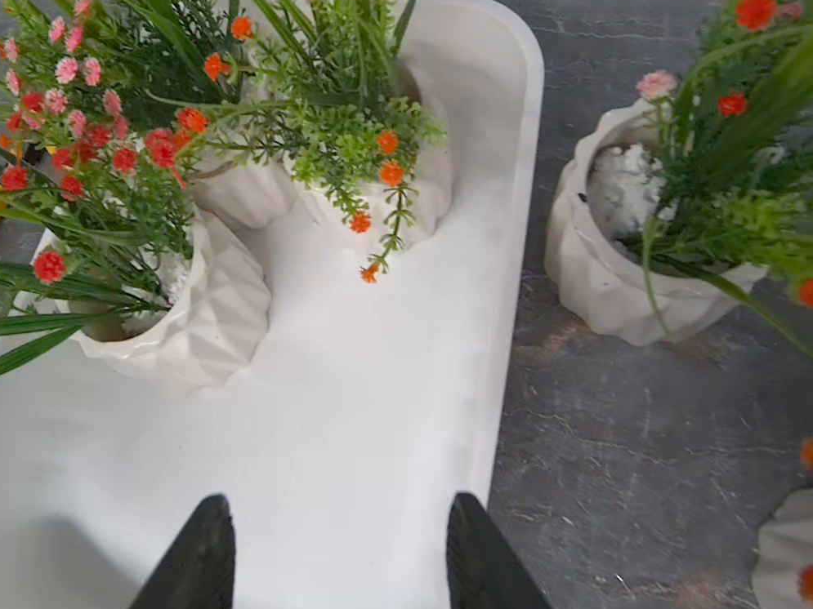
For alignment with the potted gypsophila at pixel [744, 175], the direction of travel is right.
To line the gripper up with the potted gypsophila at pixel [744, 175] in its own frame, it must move 1.7cm up.
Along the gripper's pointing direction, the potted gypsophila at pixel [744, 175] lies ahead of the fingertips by 12.0cm.
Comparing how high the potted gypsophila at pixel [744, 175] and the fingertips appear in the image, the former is higher.
